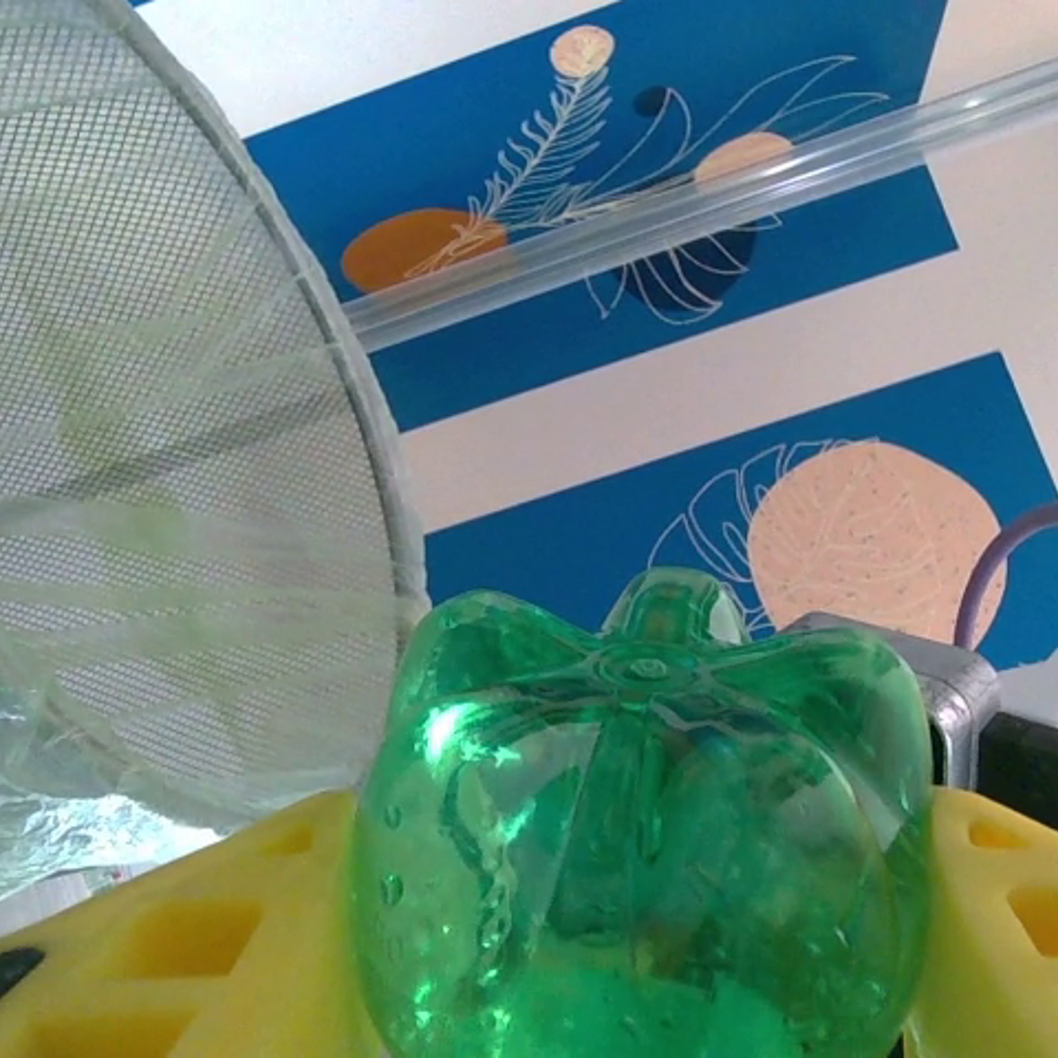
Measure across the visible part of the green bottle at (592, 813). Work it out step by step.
Actual span ≈ 5.4 cm
Edge pixels: (360, 813), (926, 813)
Apparent span = 926 − 360 = 566 px
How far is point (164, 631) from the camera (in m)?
0.357
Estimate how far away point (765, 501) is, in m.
0.836
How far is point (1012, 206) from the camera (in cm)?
85.4
